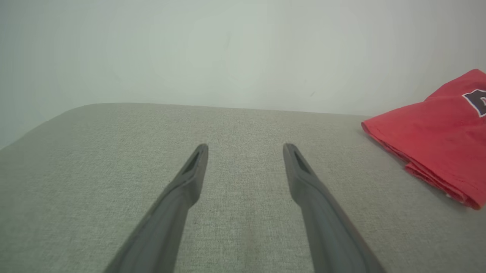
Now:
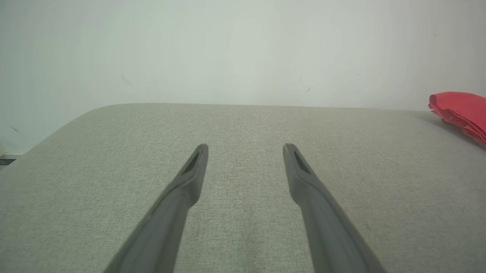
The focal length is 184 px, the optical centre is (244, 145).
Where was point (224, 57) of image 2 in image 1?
[221, 54]
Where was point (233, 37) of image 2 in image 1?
[232, 33]
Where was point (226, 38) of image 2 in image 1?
[224, 33]
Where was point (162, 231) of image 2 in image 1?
on the gripper
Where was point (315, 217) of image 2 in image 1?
on the gripper
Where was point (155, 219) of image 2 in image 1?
on the gripper
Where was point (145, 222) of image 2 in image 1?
on the gripper
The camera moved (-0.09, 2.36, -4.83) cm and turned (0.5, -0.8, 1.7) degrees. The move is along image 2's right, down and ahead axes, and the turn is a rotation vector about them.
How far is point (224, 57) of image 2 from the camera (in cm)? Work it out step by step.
Same point in image 1: (221, 54)
Lens distortion: small
Corrected for the turn = (221, 54) rotated by (-0.5, 0.8, -1.7) degrees = (221, 57)
Shift in x = 221 - 224 = -3 px, too small to triangulate
Estimated depth ≈ 56.0 cm
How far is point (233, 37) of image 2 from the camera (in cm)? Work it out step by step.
Same point in image 1: (232, 33)
Lens distortion: small
Corrected for the turn = (232, 33) rotated by (-0.5, 0.8, -1.7) degrees = (231, 36)
Shift in x = 231 - 233 = -2 px, too small to triangulate
Estimated depth ≈ 53.5 cm
